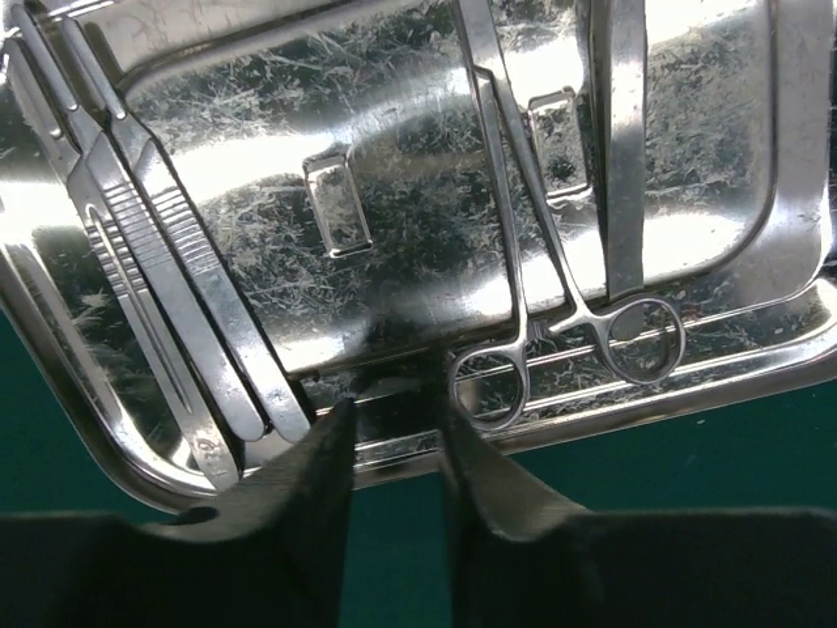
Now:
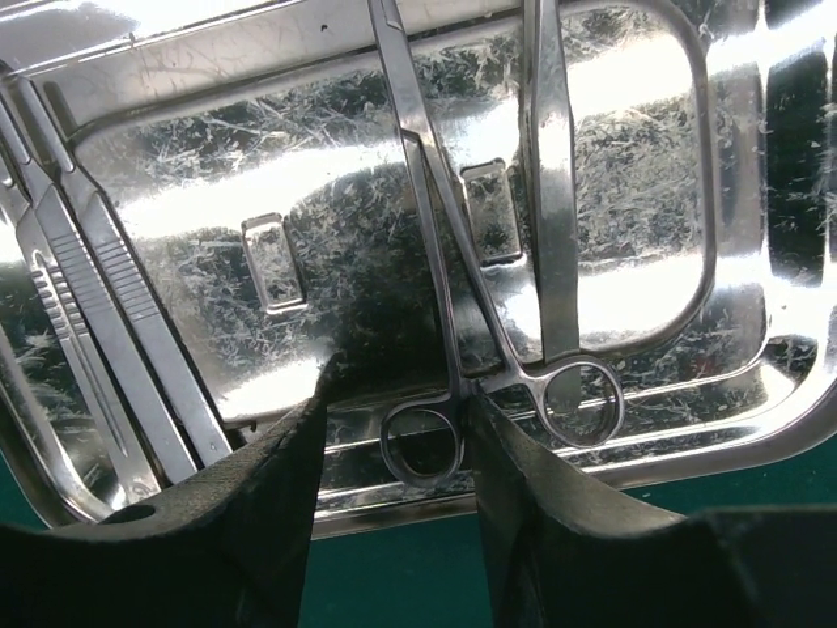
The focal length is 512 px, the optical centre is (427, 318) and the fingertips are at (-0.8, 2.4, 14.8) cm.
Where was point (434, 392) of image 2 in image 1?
[500, 333]
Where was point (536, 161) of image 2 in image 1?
[607, 90]
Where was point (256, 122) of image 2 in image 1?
[318, 57]
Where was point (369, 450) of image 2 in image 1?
[434, 393]
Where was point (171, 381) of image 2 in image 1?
[234, 334]
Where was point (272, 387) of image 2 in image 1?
[336, 335]
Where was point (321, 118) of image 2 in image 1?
[385, 50]
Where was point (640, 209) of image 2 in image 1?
[706, 135]
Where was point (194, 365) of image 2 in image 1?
[256, 317]
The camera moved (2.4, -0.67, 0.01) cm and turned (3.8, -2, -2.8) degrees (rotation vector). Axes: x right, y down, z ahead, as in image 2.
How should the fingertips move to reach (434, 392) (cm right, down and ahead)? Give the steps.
In image 1: (500, 333)
Lens distortion: small
With the camera's turn undone = (500, 333) rotated by (-3.8, 2, 2.8) degrees = (517, 371)
Parallax in x = 517 - 434 = 83 px
Pixels from centre = 517 - 427 = 90 px
Depth = (focal length * move right - pixels from centre * move ahead) / parallax = (512 * 2.4 - 90 * 0.01) / 83 = (1228.8 - 0.9) / 83 = 1227.9 / 83 = 14.8 cm
Right of the camera = (x - centre x) * depth / focal length = (434 - 427) * 14.8 / 512 = 0.2 cm
Down from the camera = (y - centre y) * depth / focal length = (392 - 318) * 14.8 / 512 = 2.1 cm
Offset = (right, down, depth) - fingertips = (0.2, 2.1, 14.8) - (-0.8, 2.4, 14.8) = (1.0, -0.3, 0.0) cm
Between the fingers? yes
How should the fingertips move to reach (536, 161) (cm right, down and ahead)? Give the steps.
In image 1: (607, 90)
Lens distortion: small
With the camera's turn undone = (607, 90) rotated by (-3.8, 2, 2.8) degrees = (632, 136)
Parallax in x = 632 - 536 = 96 px
Pixels from centre = 632 - 427 = 205 px
Depth = (focal length * move right - pixels from centre * move ahead) / parallax = (512 * 2.4 - 205 * 0.01) / 96 = (1228.8 - 2.05) / 96 = 1226.75 / 96 = 12.8 cm
Right of the camera = (x - centre x) * depth / focal length = (536 - 427) * 12.8 / 512 = 2.7 cm
Down from the camera = (y - centre y) * depth / focal length = (161 - 318) * 12.8 / 512 = -3.9 cm
Offset = (right, down, depth) - fingertips = (2.7, -3.9, 12.8) - (-0.8, 2.4, 14.8) = (3.5, -6.3, -2.0) cm
Between the fingers? no
